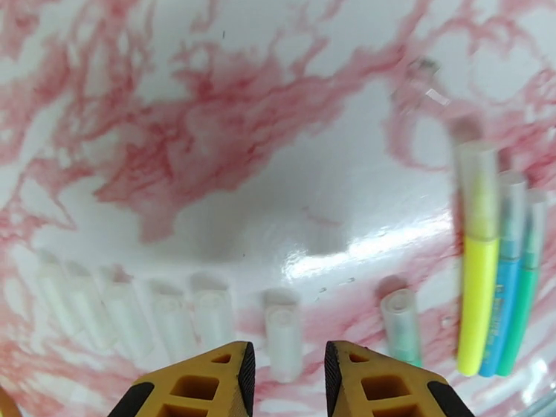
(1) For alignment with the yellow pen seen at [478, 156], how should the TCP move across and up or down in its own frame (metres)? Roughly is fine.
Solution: Shift 0.07m to the right and 0.05m up.
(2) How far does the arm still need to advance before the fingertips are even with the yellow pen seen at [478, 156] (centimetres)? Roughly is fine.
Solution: It's 4cm.
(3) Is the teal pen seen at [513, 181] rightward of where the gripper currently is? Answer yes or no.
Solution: yes
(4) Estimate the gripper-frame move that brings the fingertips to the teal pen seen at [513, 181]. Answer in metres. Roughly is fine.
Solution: It's 0.09m to the right, 0.04m up and 0.03m forward.
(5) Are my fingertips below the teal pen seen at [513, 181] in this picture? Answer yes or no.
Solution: Yes.
